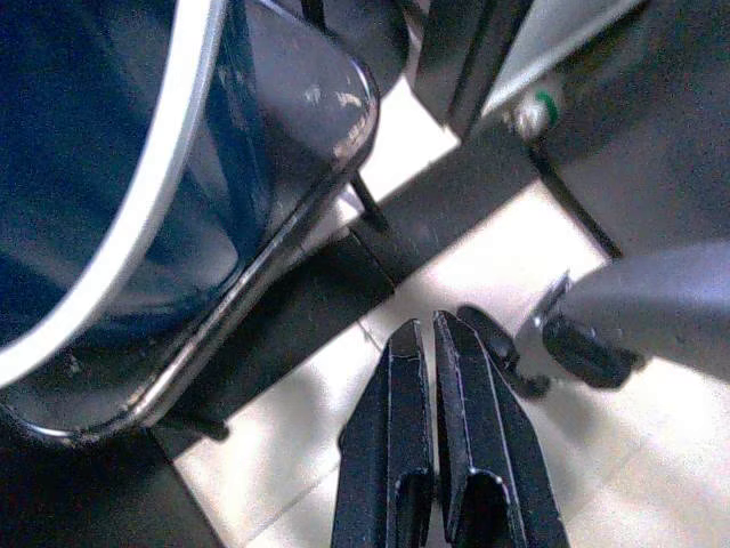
Prompt: Along the viewing direction, how far away is point 494,130 (cm)?
Response: 80.7 centimeters

Prompt: what depth is point 655,453 at
Measure in cm.
Response: 71.9 centimeters

Prompt: Next: point 552,117 or point 499,424, which is closer to the camera?
Response: Point 499,424

Prompt: How much farther than point 268,41 is the tiled floor near 502,262 from the camera (cm)?
Response: 40.7 centimeters

Prompt: what depth is point 276,166 at
Measure in cm.
Response: 33.6 centimeters

